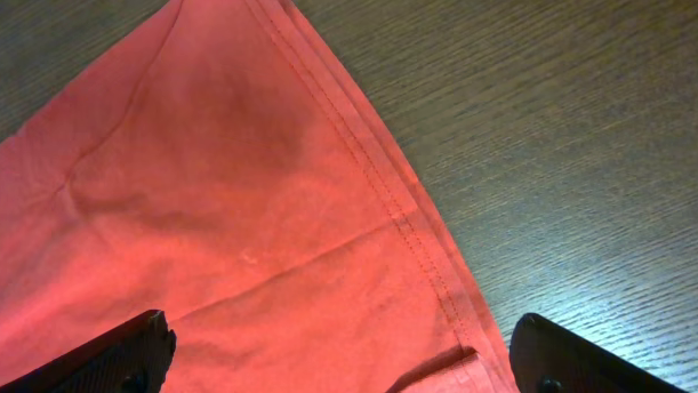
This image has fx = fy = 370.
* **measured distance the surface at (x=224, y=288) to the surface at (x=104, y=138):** 105 millimetres.
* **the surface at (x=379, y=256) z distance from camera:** 198 millimetres.
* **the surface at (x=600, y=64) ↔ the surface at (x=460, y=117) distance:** 72 millimetres.
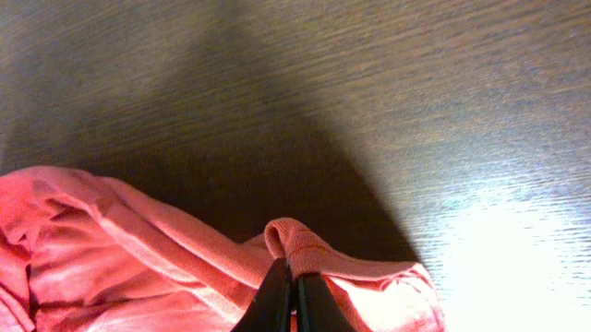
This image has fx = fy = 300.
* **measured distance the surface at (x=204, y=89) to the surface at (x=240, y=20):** 54 millimetres.
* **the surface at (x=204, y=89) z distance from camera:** 214 millimetres.
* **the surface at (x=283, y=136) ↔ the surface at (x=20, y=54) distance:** 235 millimetres.
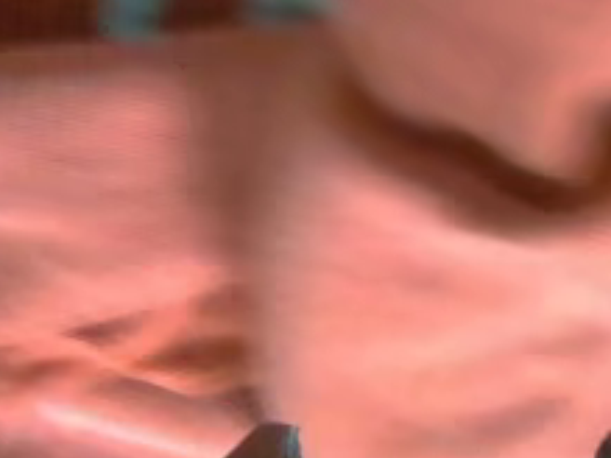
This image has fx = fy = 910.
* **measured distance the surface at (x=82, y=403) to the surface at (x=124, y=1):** 89 millimetres.
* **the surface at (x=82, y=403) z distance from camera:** 203 millimetres.
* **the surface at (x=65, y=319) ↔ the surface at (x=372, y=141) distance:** 71 millimetres.
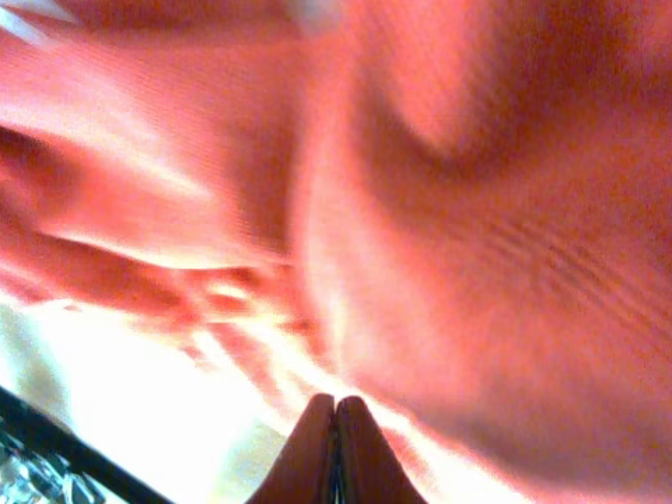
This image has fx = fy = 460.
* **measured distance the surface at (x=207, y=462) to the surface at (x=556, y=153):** 274 millimetres.
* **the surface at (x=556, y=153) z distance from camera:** 72 millimetres.
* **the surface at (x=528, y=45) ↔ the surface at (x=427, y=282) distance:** 46 millimetres.
